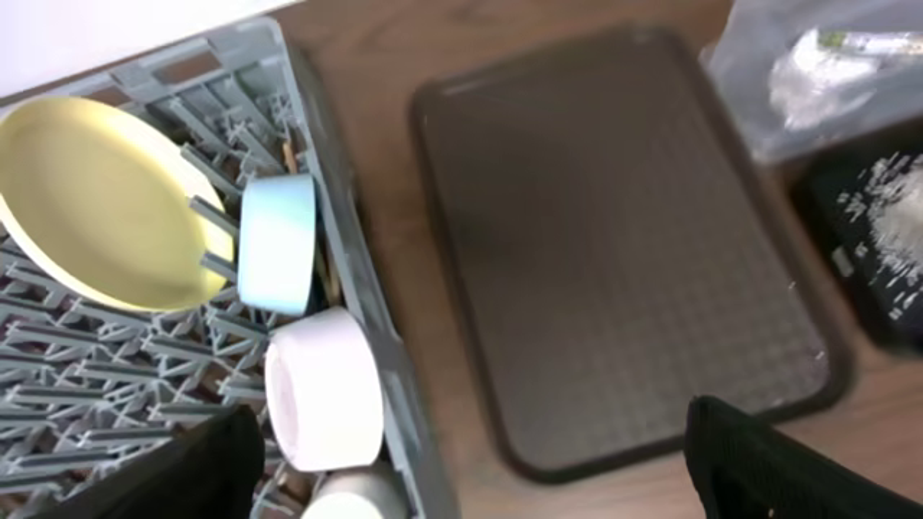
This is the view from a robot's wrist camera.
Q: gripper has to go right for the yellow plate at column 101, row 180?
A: No.
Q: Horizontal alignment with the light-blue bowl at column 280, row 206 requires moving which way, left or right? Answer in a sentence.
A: To bring the tool in line with the light-blue bowl at column 280, row 206, nudge it left.
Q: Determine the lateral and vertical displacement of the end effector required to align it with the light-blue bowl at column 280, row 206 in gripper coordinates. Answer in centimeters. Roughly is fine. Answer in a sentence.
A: To line the gripper up with the light-blue bowl at column 280, row 206 in its own frame, it should move 13 cm to the left and 4 cm down.
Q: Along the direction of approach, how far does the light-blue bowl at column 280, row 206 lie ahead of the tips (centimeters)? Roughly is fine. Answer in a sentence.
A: The forward distance from the fingertips along the tool axis to the light-blue bowl at column 280, row 206 is 25 cm.
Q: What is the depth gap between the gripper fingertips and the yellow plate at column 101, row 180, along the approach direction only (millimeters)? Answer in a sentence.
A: In the pointing direction, the distance still to close between the jaws and the yellow plate at column 101, row 180 is 292 mm.
